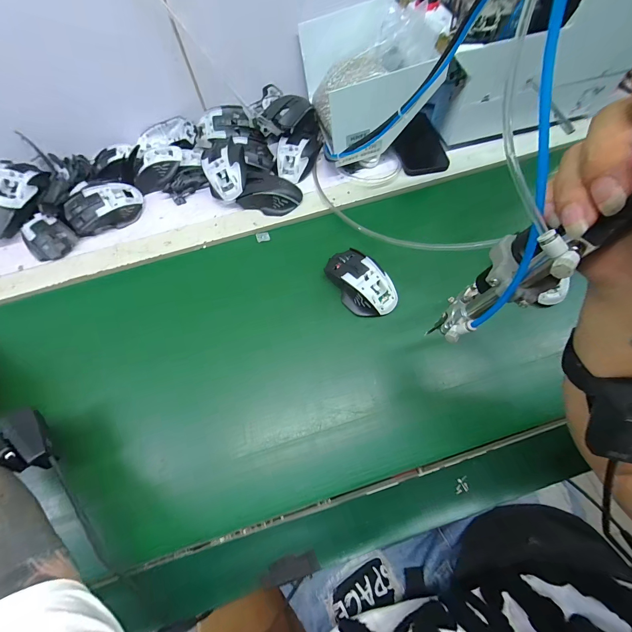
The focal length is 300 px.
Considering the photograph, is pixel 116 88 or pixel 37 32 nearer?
pixel 37 32

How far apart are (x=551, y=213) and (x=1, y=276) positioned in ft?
2.40

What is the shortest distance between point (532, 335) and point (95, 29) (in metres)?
0.85

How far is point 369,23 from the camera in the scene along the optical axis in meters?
0.52

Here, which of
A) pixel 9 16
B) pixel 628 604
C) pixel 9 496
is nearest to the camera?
pixel 628 604

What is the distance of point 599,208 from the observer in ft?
0.45

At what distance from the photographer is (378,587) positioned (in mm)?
401

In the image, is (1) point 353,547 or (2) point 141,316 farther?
(2) point 141,316

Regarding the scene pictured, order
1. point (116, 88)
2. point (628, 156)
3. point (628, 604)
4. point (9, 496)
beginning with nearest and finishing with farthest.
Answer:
point (628, 156) → point (628, 604) → point (9, 496) → point (116, 88)

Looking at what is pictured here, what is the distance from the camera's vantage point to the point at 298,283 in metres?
0.74

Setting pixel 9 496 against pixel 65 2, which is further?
pixel 65 2

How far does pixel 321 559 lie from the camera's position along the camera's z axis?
0.31m

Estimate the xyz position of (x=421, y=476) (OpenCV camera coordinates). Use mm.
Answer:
(118, 180, 332)

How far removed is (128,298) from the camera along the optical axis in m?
0.65

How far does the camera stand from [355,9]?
0.51 meters

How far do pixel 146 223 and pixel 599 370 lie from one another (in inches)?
24.82

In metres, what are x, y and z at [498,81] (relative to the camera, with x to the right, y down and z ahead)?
(0.280, -0.359, 0.454)

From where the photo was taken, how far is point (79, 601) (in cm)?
21.3

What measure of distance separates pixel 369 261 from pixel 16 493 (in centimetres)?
44.9

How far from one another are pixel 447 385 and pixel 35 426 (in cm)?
53.3

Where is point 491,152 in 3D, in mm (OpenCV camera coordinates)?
(307, -286, 520)

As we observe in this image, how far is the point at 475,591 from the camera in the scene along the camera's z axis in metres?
0.30

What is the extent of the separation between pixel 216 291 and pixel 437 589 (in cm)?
67.5
